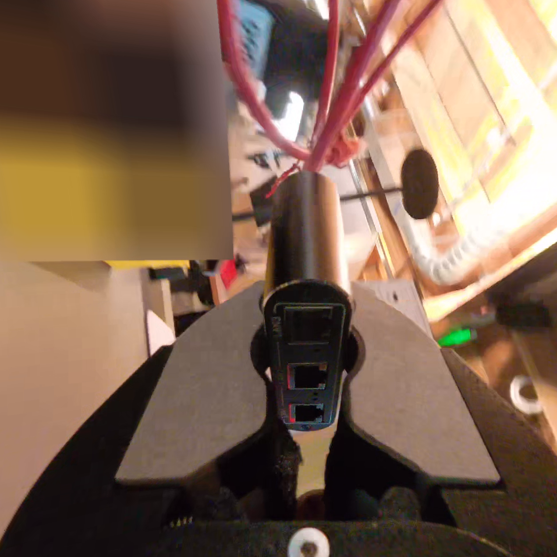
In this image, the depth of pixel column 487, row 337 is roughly 390.7 cm.
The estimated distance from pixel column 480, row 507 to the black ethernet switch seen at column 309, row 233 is 7.0 cm.
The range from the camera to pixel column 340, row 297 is 8.5 cm.
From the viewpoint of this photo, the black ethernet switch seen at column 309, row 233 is 9.6 cm away.
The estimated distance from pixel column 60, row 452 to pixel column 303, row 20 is 23.0 cm.
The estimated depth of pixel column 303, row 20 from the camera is 20.8 cm.
